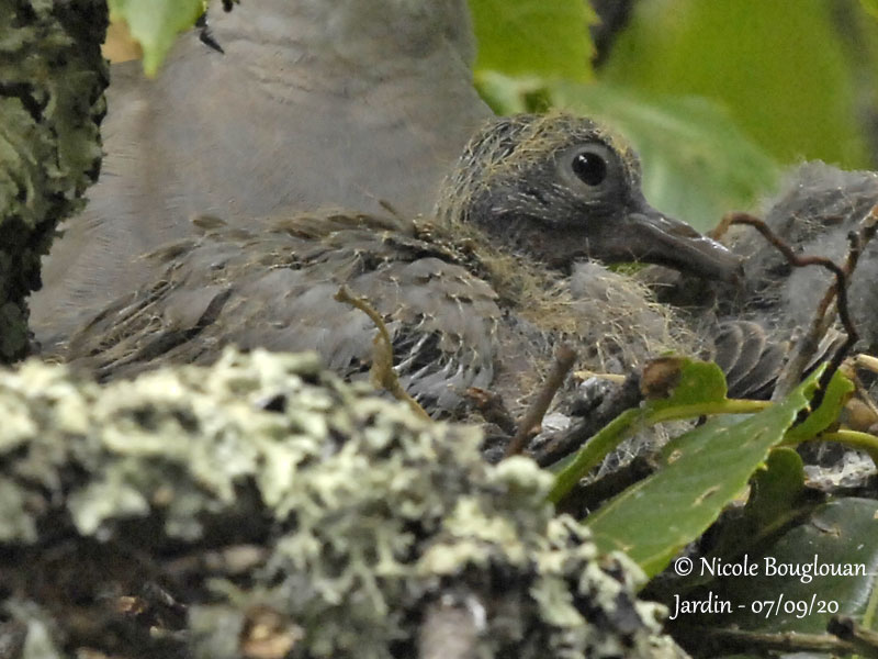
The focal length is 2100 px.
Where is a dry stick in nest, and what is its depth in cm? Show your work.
Position in the image: (381, 353)
Endpoints: (345, 286), (423, 417)
Apparent size = sqrt((423 - 345)^2 + (417 - 286)^2) = 152 px
True size: about 2.3 cm
Depth = focal length * true size / apparent size = 2100 * 2.3 / 152 = 31.8 cm
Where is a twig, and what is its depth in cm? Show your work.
Position in the image: (824, 304)
Endpoints: (818, 256), (818, 405)
Apparent size = 405 - 256 = 149 px
True size: about 2.3 cm
Depth = focal length * true size / apparent size = 2100 * 2.3 / 149 = 32.4 cm
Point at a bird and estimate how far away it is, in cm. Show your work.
Position in the image: (432, 277)
Endpoints: (65, 343), (734, 255)
Apparent size = sqrt((734 - 65)^2 + (343 - 255)^2) = 675 px
True size: about 12.9 cm
Depth = focal length * true size / apparent size = 2100 * 12.9 / 675 = 40.1 cm
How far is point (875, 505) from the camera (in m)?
0.323
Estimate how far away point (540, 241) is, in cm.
44.7
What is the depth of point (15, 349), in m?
0.322
